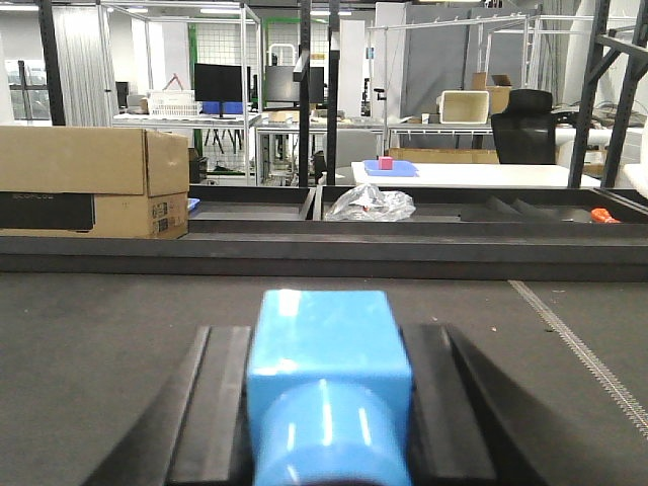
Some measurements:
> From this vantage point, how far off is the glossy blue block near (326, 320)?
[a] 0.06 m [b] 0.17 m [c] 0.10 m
c
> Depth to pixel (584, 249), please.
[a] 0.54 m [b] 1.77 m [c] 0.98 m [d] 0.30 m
c
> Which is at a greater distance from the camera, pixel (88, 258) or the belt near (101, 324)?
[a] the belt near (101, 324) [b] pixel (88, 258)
b
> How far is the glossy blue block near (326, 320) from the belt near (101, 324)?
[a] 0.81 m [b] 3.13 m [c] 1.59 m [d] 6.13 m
a
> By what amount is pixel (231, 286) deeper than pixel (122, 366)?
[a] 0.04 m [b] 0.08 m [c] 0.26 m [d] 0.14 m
c
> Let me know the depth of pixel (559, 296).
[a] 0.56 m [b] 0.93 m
b
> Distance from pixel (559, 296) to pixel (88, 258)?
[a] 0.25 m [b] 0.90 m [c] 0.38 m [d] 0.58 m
b
